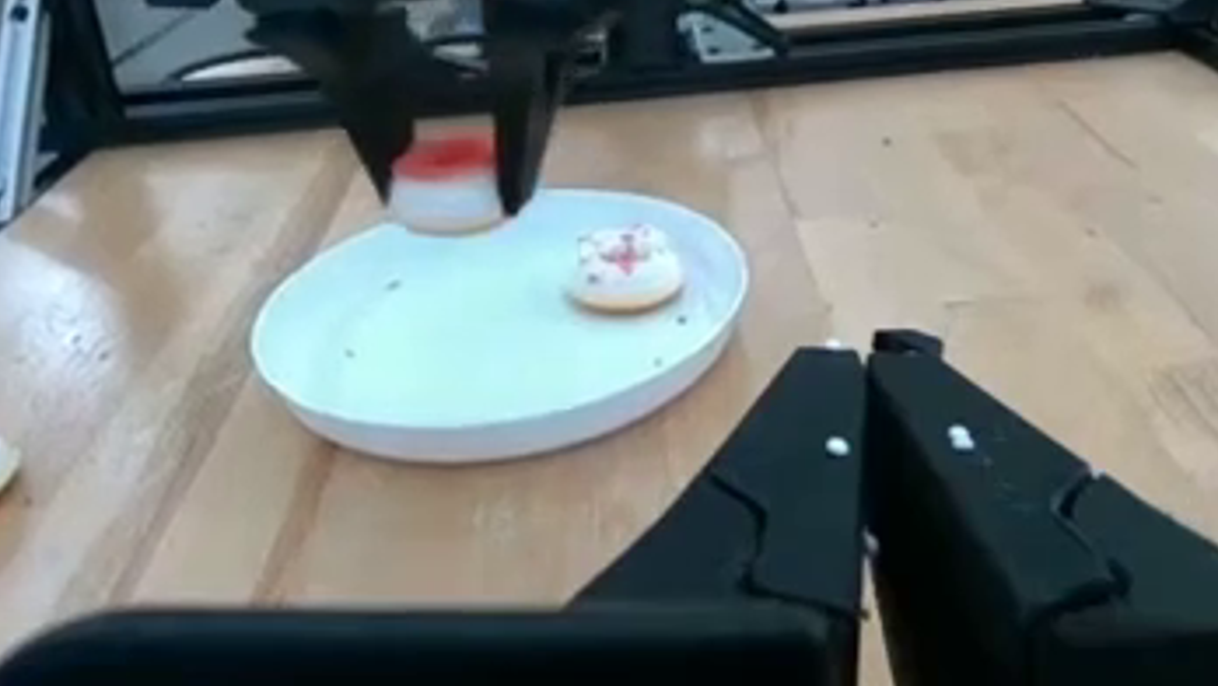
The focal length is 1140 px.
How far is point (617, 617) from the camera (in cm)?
3.6
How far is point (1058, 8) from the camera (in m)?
0.831
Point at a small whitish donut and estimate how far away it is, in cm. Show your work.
Location: (628, 274)
Edge pixels: (579, 269), (684, 269)
Size in the image = 684 − 579 = 105 px
Actual size ≈ 4.4 cm
Distance = focal length × actual size ÷ size in the image = 1140 × 4.4 ÷ 105 = 47.8 cm
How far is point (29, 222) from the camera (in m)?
0.611
